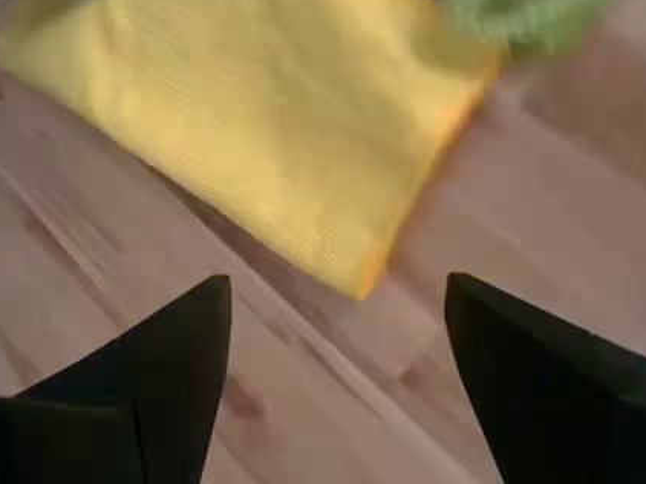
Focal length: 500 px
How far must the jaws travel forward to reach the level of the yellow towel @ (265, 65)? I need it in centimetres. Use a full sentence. Along where the gripper points, the separation between its tips and the yellow towel @ (265, 65) is 14.4 cm.
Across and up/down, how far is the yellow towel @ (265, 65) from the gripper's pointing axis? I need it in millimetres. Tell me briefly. Move the gripper 26 mm left and 37 mm up.
